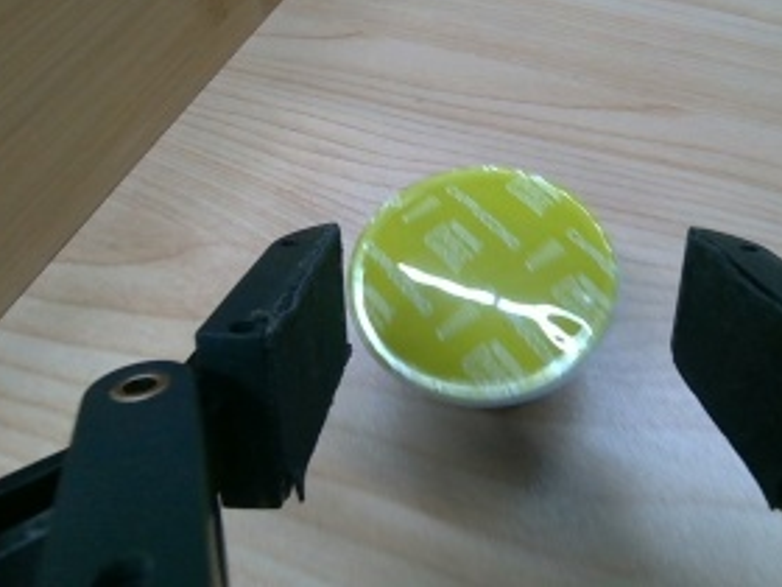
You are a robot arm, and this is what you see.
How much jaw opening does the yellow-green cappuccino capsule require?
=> 5.0 cm
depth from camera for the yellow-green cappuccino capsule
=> 11.8 cm
